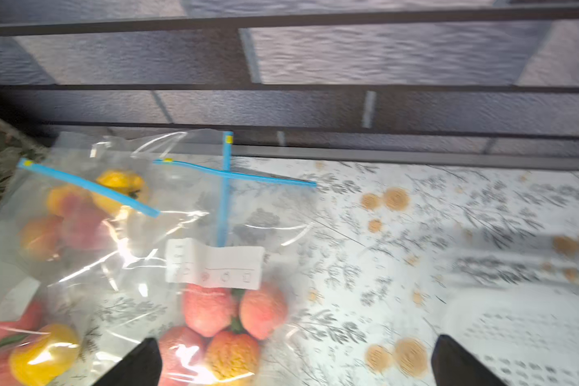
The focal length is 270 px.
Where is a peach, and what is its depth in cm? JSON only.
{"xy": [209, 304], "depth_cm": 34.5}
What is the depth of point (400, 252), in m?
0.40
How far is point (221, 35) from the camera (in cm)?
37.5
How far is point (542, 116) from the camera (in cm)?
40.9
